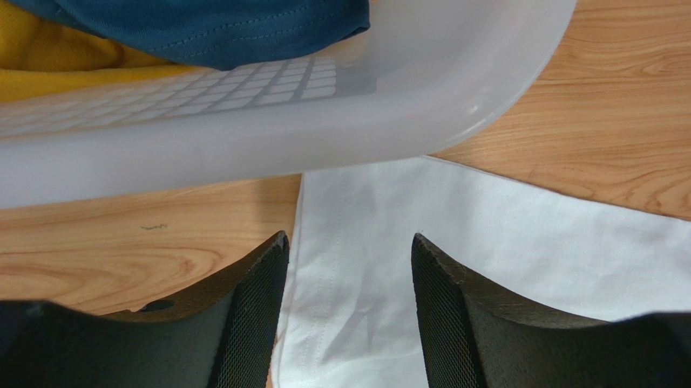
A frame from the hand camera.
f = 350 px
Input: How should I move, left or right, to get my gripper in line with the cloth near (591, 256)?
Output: I'd say right.
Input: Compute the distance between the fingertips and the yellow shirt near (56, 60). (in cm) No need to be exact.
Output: Distance is 14 cm.
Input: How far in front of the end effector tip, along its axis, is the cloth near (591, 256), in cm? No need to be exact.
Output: About 2 cm, forward only.
